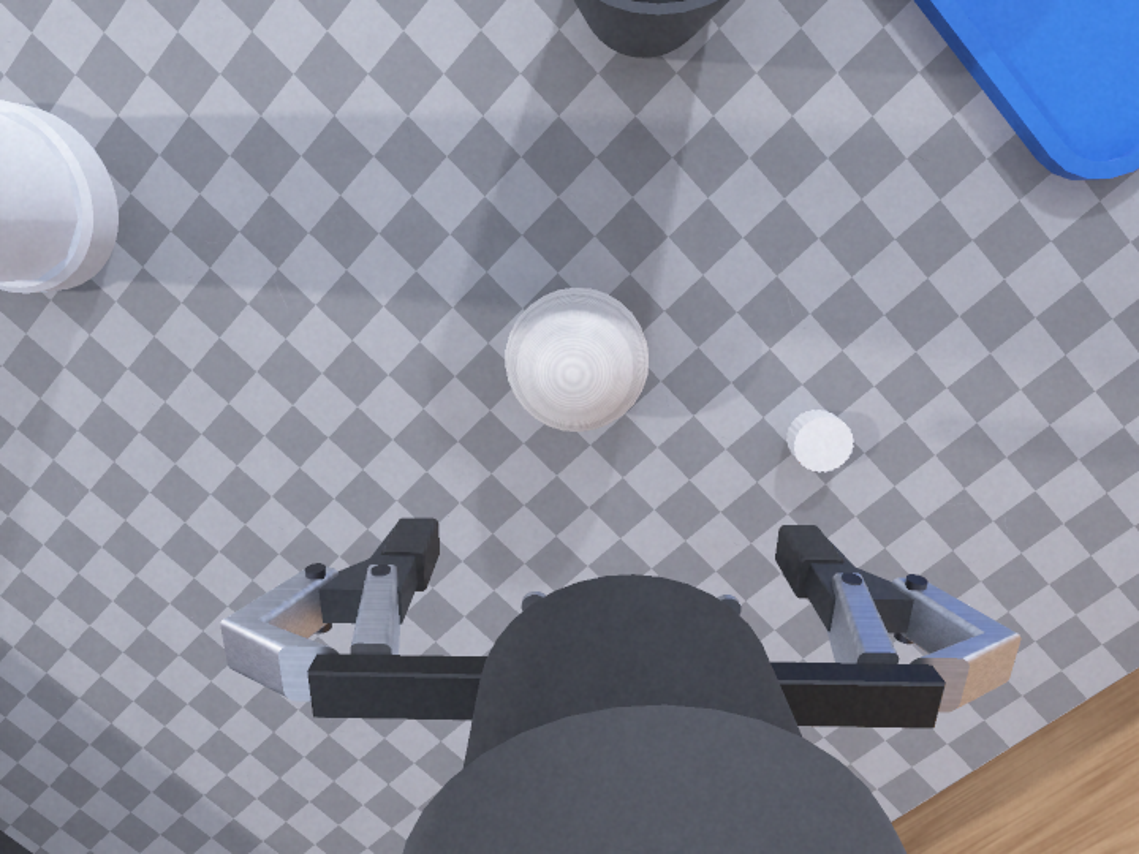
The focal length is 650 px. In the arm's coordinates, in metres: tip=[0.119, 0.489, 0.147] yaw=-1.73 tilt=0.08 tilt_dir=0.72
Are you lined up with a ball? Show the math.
Ball: at (576, 359)
Going straight down, the gripper lands at: (609, 421)
Error right in the image ≈ -0.014 m
Error up in the image ≈ 0.031 m
Image right, in the arm's axes = (cos(yaw), sin(yaw)) = (cos(-1.73), sin(-1.73)) = (-0.159, -0.987)
Image up, in the arm's axes = (-sin(yaw), cos(yaw)) = (0.987, -0.159)
Move = error right * image right + error up * image up = -0.014 * (-0.159, -0.987) + 0.031 * (0.987, -0.159) = (0.033, 0.009) m
Goal = tip + move = (0.119, 0.489) + (0.033, 0.009) = (0.152, 0.498) m
Distance to move = sqrt(0.033^2 + 0.009^2) = 0.034 m
Lined up (within 0.02 m)? 0.034 >= 0.02, so no
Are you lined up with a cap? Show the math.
Cap: at (820, 440)
Going straight down, the gripper lands at: (609, 421)
Error right in the image ≈ 0.107 m
Error up in the image ≈ -0.015 m
Image right, in the arm's axes = (cos(yaw), sin(yaw)) = (cos(-1.73), sin(-1.73)) = (-0.159, -0.987)
Image up, in the arm's axes = (-sin(yaw), cos(yaw)) = (0.987, -0.159)
Move = error right * image right + error up * image up = 0.107 * (-0.159, -0.987) + (-0.015) * (0.987, -0.159) = (-0.032, -0.103) m
Goal = tip + move = (0.119, 0.489) + (-0.032, -0.103) = (0.087, 0.386) m
Distance to move = sqrt((-0.032)^2 + (-0.103)^2) = 0.108 m
Lined up (within 0.02 m)? 0.108 >= 0.02, so no
